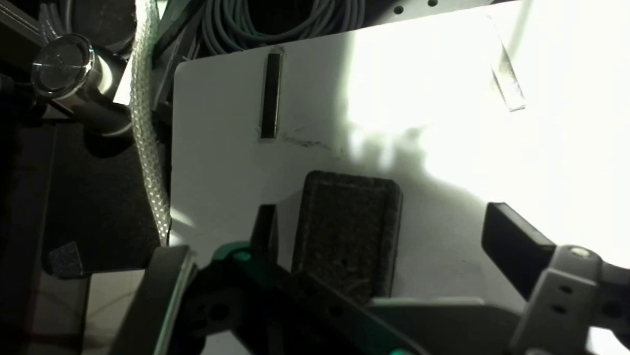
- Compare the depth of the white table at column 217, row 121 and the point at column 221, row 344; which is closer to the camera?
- The point at column 221, row 344
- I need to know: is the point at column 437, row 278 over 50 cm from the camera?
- No
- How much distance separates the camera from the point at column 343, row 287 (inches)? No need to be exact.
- Roughly 7 in
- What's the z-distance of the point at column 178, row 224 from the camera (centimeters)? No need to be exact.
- Roughly 25 cm
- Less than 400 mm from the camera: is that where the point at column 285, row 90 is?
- Yes
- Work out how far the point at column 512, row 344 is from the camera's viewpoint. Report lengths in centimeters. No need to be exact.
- Roughly 7 cm
